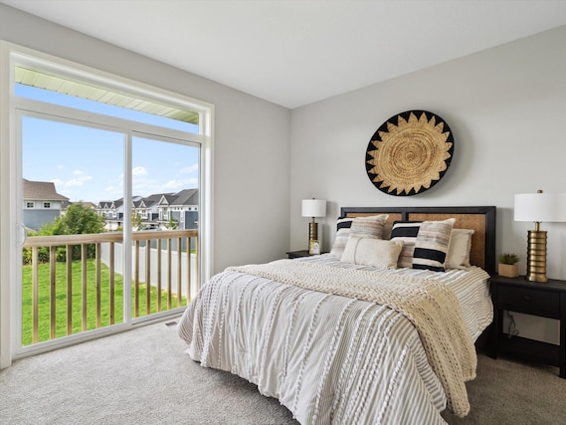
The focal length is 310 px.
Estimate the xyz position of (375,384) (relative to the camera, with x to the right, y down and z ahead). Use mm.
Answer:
(404, 757, 1398)

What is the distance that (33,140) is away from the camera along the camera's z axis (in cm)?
248

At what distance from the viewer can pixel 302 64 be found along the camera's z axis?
10.6 feet

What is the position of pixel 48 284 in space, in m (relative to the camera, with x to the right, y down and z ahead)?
(-2.08, 0.64, 2.69)

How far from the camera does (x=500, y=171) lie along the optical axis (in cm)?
291

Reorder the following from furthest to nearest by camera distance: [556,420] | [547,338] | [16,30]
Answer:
[547,338] → [16,30] → [556,420]

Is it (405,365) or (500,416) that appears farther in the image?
(500,416)

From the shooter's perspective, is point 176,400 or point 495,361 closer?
point 176,400

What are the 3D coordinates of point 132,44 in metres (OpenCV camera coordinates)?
(-1.38, -1.54, 2.81)

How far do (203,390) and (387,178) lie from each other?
2.76 m

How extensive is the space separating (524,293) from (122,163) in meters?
3.62

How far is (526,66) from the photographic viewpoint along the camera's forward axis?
2.80 meters

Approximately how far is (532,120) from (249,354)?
2.99m

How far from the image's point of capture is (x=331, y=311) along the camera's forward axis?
1.65 metres

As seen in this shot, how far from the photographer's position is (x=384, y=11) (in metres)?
2.41

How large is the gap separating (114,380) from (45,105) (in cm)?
222

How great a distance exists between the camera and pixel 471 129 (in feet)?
10.1

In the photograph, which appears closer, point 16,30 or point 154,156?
point 16,30

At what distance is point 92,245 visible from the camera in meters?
2.92

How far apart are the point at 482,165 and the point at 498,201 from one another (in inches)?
14.2

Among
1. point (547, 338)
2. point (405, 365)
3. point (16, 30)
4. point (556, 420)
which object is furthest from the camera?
point (547, 338)

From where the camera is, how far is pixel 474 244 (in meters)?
2.98

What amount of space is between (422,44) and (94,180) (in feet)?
10.6
